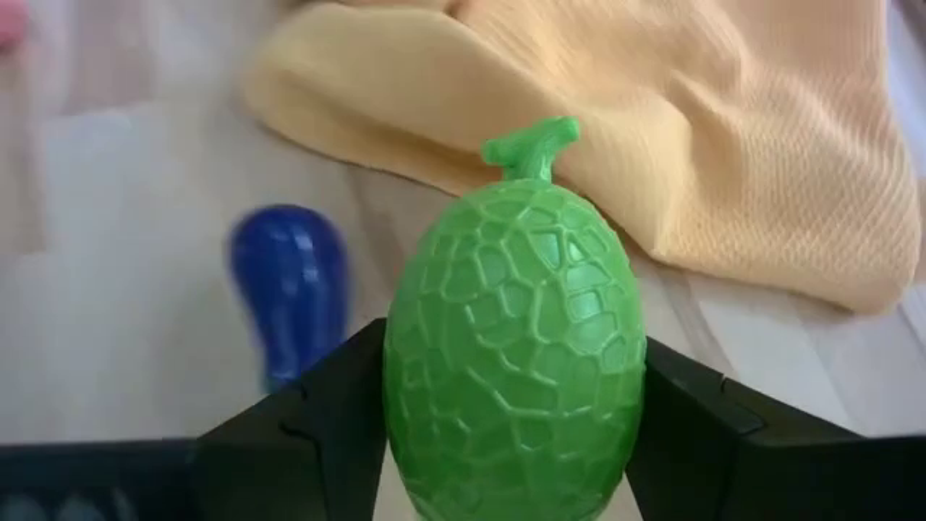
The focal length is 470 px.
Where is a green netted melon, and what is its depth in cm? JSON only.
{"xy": [514, 363], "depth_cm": 7.4}
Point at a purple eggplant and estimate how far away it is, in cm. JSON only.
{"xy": [291, 291], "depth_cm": 13.9}
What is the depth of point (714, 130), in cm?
19.8
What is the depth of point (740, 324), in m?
0.20
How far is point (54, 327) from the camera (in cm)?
14.9
